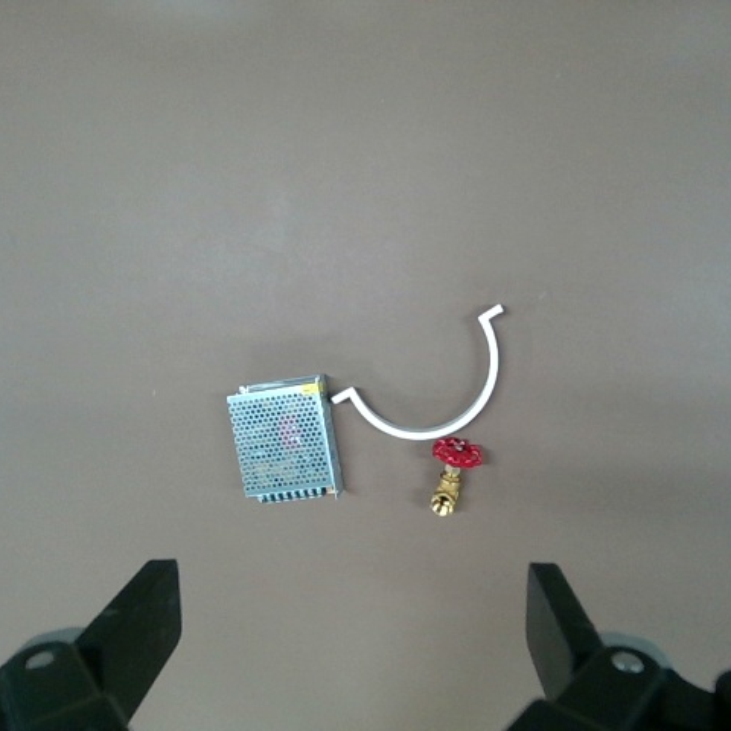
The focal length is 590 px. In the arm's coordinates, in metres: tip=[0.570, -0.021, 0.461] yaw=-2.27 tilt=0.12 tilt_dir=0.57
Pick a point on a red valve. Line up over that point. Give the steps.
Red valve: pixel (454, 450)
Where the gripper would land: (432, 407)
Error right in the image ~ 0.023 m
Error up in the image ~ -0.040 m
Image right, in the arm's axes = (cos(yaw), sin(yaw)) = (cos(-2.27), sin(-2.27)) = (-0.644, -0.765)
Image up, in the arm's axes = (-sin(yaw), cos(yaw)) = (0.765, -0.644)
Move = error right * image right + error up * image up = 0.023 * (-0.644, -0.765) + (-0.040) * (0.765, -0.644) = (-0.045, 0.008) m
Target = tip + move = (0.570, -0.021) + (-0.045, 0.008) = (0.525, -0.013) m
Distance to move = sqrt((-0.045)**2 + 0.008**2) = 0.046 m
Already lined up (within 0.02 m)? 0.046 >= 0.02, so no
